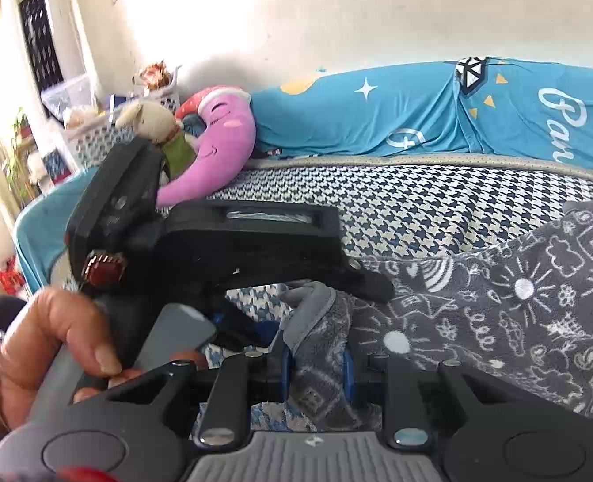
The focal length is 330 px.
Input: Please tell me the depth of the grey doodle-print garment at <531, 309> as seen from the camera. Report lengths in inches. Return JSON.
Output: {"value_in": 7.6}
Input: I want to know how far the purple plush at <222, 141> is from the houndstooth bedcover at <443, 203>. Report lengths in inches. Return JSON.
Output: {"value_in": 18.1}
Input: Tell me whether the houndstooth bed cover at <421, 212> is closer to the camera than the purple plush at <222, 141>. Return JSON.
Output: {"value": true}
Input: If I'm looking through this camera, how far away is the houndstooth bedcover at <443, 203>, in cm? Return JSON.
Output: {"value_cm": 40.5}
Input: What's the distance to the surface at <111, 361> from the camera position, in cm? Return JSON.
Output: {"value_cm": 12.2}
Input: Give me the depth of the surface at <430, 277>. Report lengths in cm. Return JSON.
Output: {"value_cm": 24.4}
